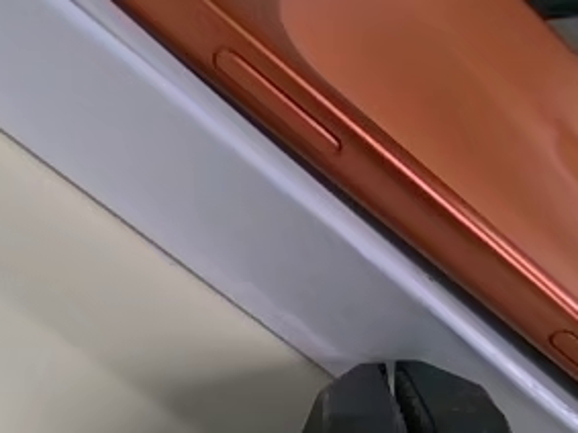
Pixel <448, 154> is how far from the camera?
Somewhere near 3.9 inches.
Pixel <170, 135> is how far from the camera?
Somewhere near 3.6 inches.
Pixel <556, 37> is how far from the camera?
Somewhere near 5.9 inches.
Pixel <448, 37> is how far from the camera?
Somewhere near 4.8 inches.
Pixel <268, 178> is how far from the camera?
Somewhere near 3.6 inches.
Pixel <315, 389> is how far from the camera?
Somewhere near 4.3 inches.
